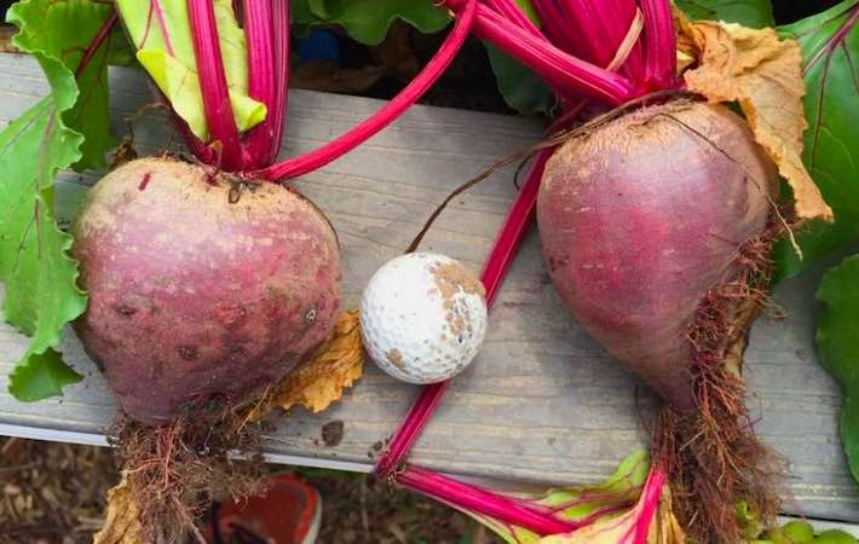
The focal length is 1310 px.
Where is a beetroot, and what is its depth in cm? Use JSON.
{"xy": [651, 229], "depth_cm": 40.7}
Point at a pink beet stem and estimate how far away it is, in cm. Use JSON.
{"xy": [490, 284], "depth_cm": 45.6}
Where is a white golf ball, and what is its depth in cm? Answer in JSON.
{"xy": [424, 317], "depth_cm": 41.7}
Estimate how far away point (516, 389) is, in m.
0.459
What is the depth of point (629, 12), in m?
0.423
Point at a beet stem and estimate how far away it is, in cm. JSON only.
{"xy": [482, 501], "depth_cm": 44.9}
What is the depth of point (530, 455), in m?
0.456
